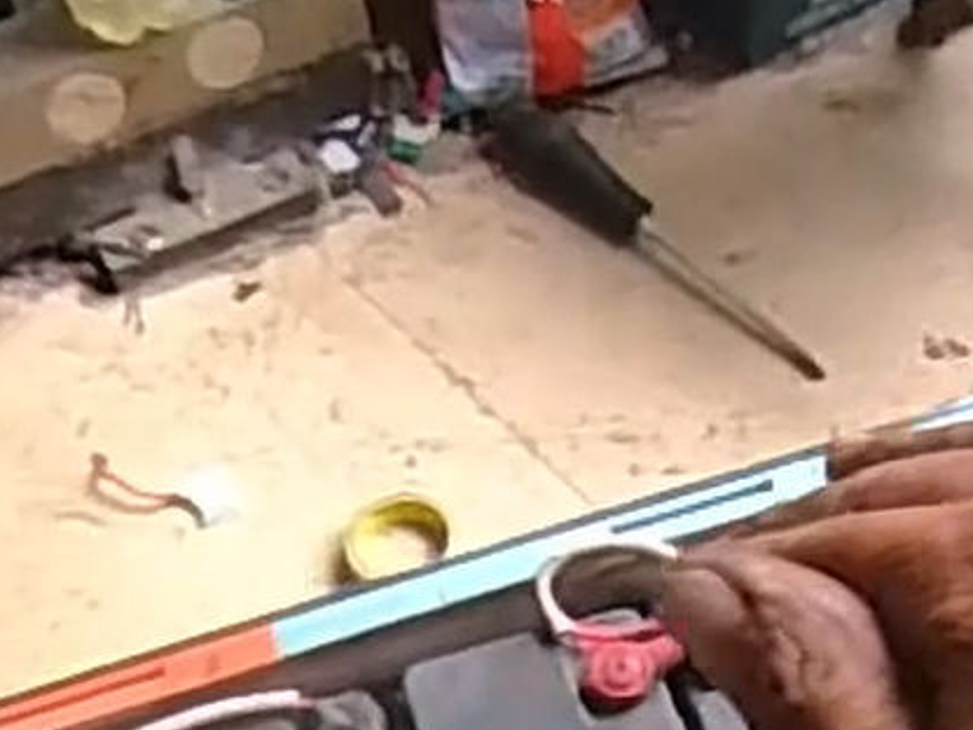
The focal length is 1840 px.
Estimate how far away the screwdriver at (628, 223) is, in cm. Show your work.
Edges: (522, 101), (811, 382)
Actual span parallel to the image plane ~ 21.8 cm
Apparent span = sqrt((811 - 522)**2 + (382 - 101)**2) = 403 px
Depth = focal length * actual span / apparent span = 1840 * 21.8 / 403 = 99.5 cm
